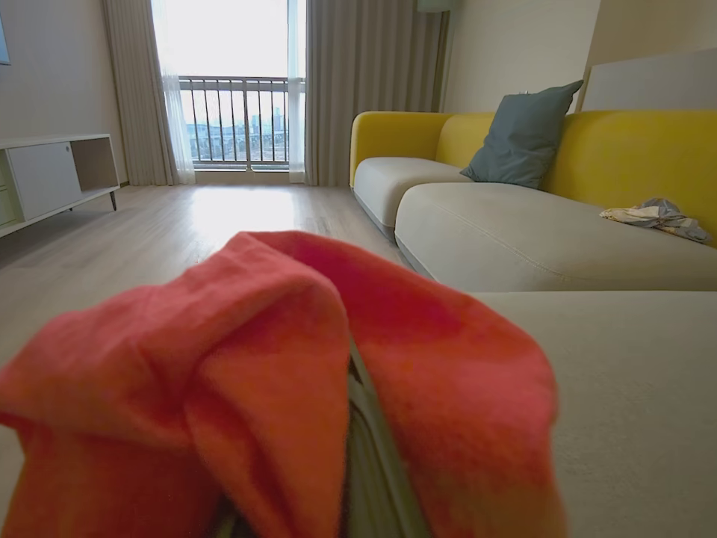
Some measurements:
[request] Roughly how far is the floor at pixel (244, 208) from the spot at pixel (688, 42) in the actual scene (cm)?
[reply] 243.9
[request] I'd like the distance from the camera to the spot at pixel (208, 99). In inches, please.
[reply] 133.1
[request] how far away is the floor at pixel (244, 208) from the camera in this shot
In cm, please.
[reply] 255.3
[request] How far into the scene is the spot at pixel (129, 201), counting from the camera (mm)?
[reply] 2630
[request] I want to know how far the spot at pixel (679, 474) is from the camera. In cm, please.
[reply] 28.4
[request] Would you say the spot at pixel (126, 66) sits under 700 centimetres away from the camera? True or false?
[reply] true
